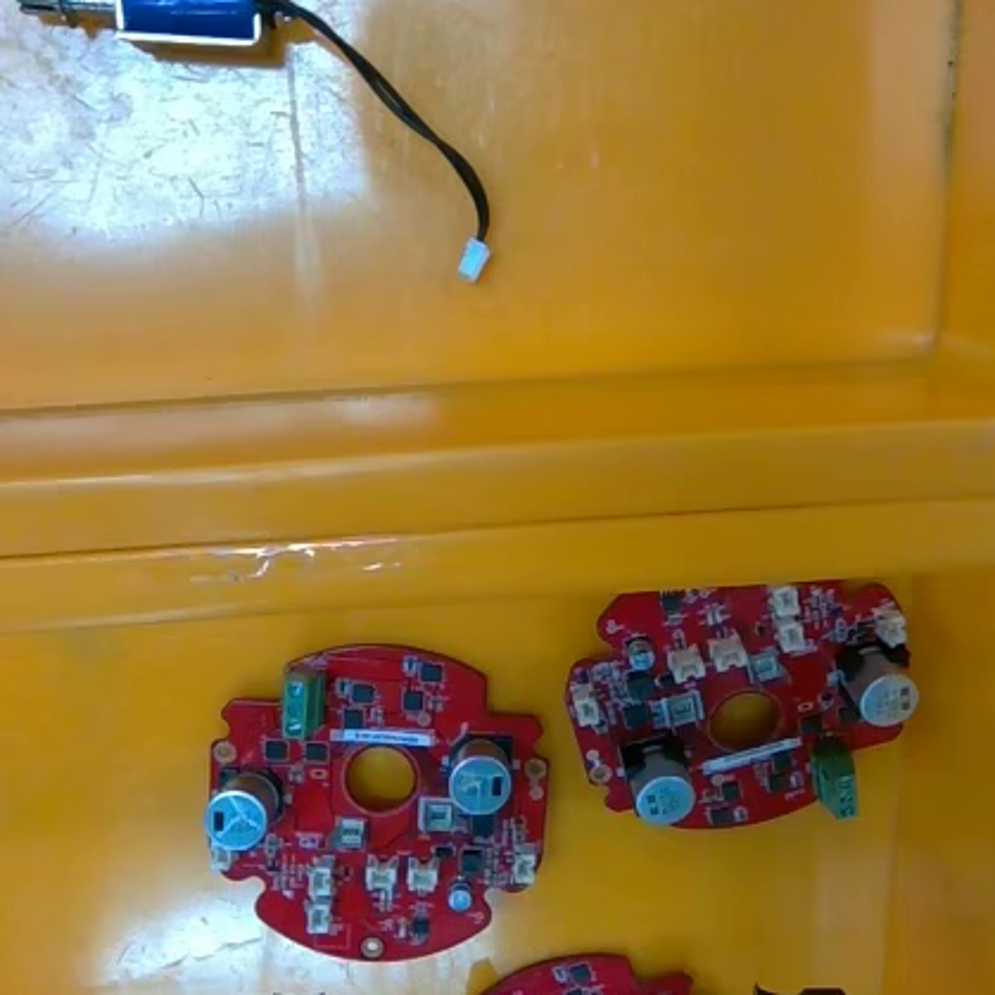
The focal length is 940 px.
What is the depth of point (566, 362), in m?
0.230
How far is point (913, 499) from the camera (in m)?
0.178
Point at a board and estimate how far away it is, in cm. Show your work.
Pixel: (321, 867)
Edges: (213, 794), (545, 811)
Apparent size = √((545 − 213)² + (811 − 794)²) = 332 px
True size ≈ 8.8 cm
Depth = focal length × true size / apparent size = 940 × 8.8 / 332 = 24.9 cm
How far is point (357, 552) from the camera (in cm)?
17.7
